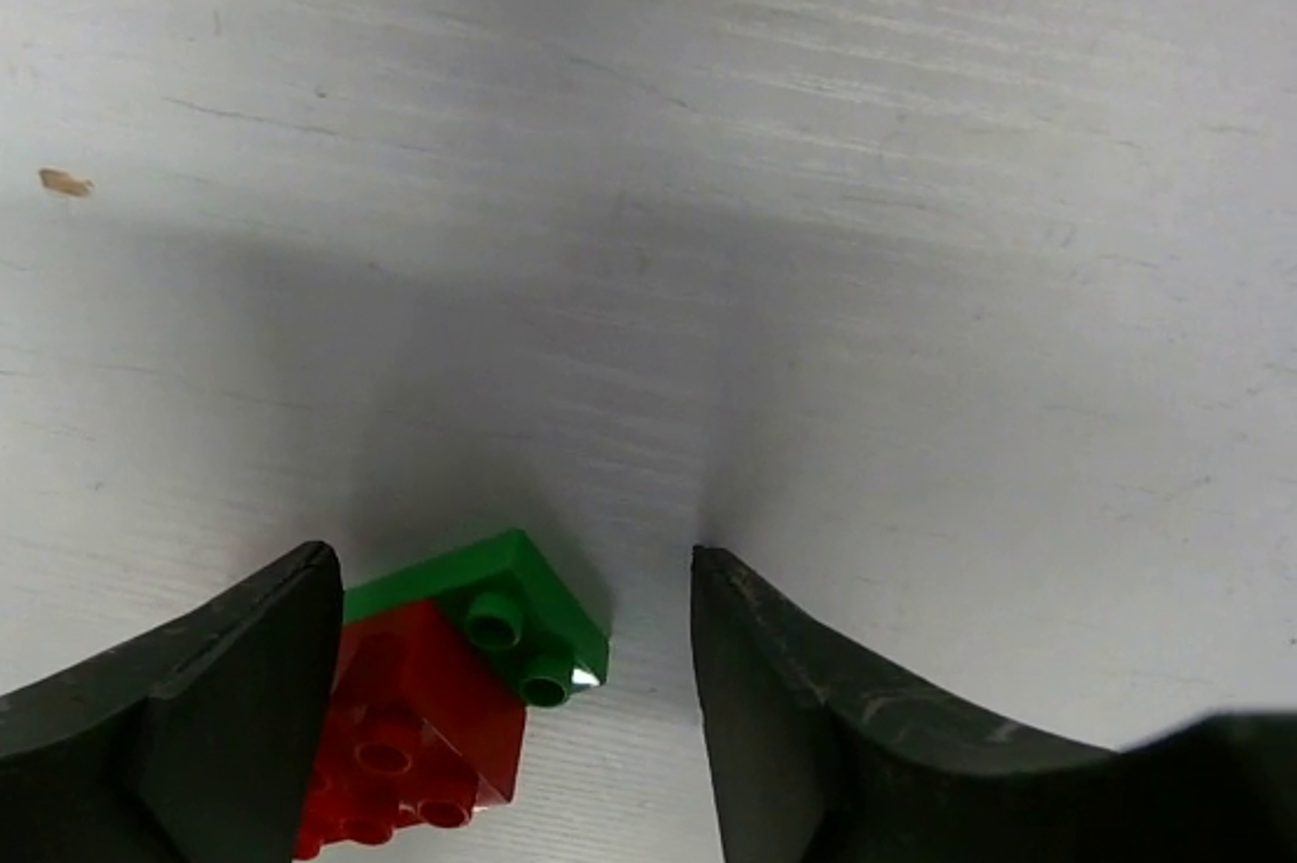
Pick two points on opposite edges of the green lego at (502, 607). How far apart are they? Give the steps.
True span ≈ 3.7 cm
Edge pixels: (413, 567), (608, 655)
Span in the image = √((608 - 413)² + (655 - 567)²) = 214 px
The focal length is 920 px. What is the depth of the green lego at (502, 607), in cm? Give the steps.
Distance = focal length × true span / span in the image = 920 × 3.7 / 214 = 15.9 cm
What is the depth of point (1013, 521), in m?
0.136
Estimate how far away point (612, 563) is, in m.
0.152
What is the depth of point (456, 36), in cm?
10.4
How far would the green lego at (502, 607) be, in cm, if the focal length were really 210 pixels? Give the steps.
Distance = focal length × true span / span in the image = 210 × 3.7 / 214 = 3.6 cm
